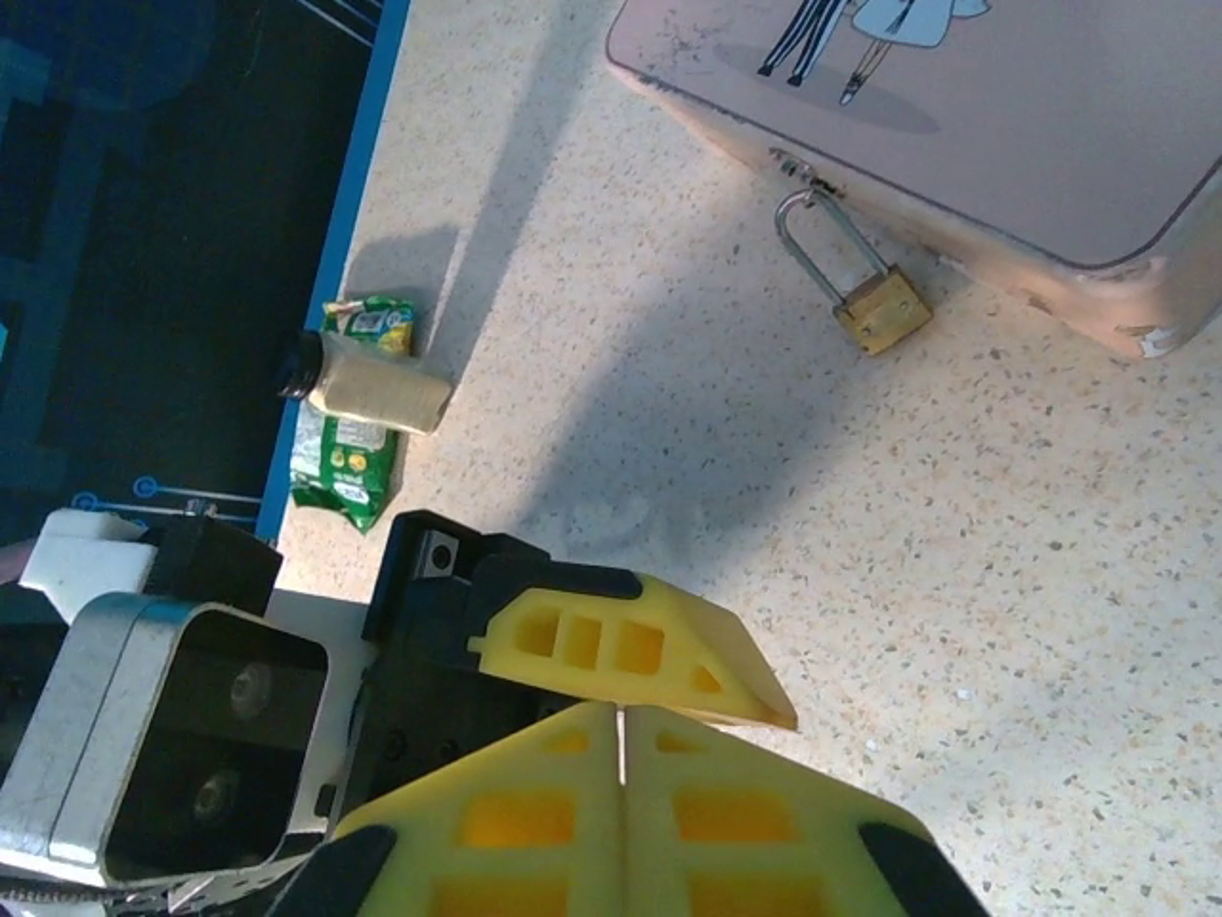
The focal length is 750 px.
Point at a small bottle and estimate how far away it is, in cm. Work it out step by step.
Pixel: (354, 381)
Edge pixels: (284, 360), (446, 405)
Span in pixels = √((446 − 284)² + (405 − 360)²) = 168 px
Physical span ≈ 10.5 cm
Distance from the camera = focal length × physical span / span in pixels = 750 × 10.5 / 168 = 46.9 cm
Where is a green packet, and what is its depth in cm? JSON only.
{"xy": [340, 467], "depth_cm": 53.9}
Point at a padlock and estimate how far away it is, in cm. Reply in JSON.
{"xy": [884, 310], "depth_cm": 29.3}
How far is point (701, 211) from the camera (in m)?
0.387
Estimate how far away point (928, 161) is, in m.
0.222
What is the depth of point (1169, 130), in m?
0.183
